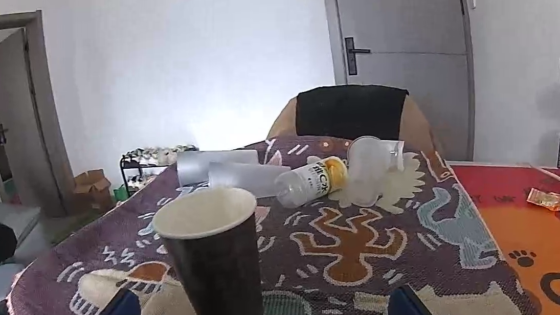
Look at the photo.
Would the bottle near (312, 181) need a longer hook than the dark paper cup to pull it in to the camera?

yes

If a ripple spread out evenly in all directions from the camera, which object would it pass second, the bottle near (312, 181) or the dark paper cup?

the bottle

